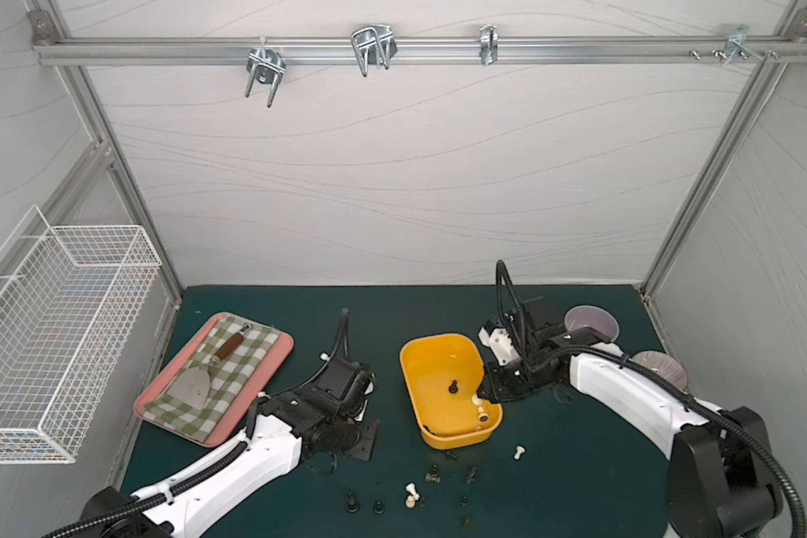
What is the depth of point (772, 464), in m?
0.441
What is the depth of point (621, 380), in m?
0.590
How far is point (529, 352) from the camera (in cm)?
73.4
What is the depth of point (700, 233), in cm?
109.4
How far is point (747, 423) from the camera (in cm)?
49.6
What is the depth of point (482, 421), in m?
0.994
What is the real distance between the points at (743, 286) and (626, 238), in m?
0.326
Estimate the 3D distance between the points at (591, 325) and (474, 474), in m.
0.452
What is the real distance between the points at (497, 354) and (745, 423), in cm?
39.1
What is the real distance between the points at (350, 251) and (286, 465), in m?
0.712
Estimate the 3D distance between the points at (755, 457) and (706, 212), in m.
0.757
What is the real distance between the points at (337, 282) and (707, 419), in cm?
88.2
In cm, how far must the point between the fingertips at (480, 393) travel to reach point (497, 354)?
10.7
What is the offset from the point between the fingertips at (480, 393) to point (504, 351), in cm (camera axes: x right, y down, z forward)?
3.0, -8.0, -6.6
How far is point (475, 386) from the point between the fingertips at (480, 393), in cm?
12.8
